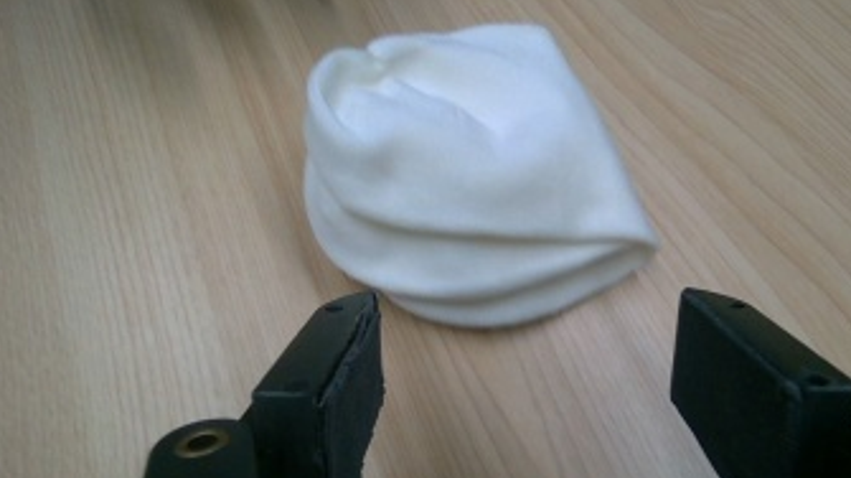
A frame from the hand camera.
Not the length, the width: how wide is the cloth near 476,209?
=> 9.1 cm, roughly.
